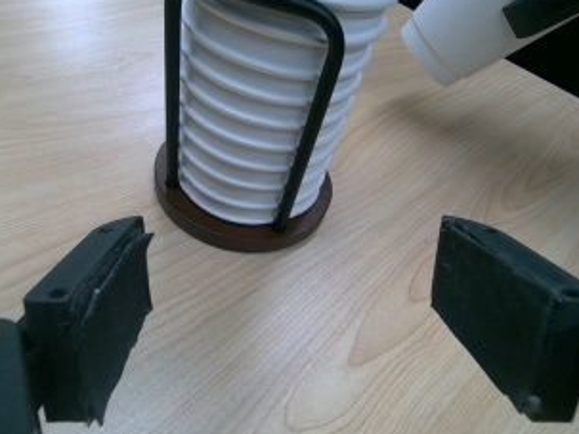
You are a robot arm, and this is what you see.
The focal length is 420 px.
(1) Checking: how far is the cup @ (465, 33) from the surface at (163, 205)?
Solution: I get 22.7cm.
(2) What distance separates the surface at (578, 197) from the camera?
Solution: I'd say 34.1cm.
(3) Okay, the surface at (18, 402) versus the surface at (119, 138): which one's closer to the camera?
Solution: I'd say the surface at (18, 402).
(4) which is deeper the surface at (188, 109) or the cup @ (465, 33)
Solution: I think the cup @ (465, 33).
